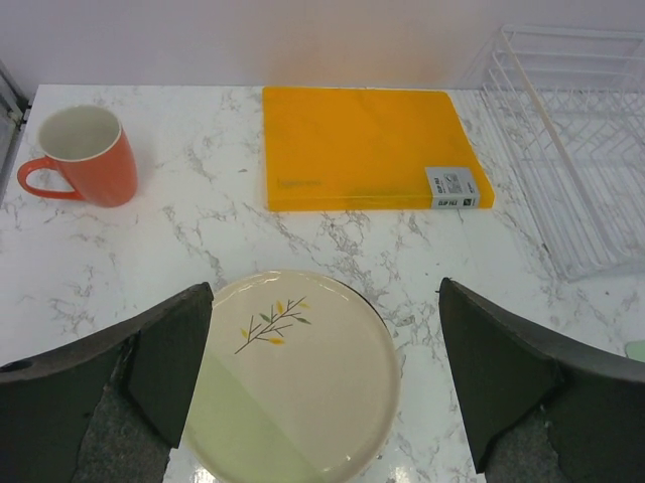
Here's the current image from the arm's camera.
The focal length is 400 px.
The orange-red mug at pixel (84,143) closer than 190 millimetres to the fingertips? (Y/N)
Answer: N
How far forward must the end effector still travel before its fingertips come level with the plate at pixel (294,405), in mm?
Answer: 37 millimetres more.
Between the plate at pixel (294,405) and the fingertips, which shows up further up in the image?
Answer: In the image, the fingertips appear further up.
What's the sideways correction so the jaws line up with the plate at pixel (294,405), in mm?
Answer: Around 29 millimetres left.
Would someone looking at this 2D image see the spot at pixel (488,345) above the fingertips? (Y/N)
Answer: N.
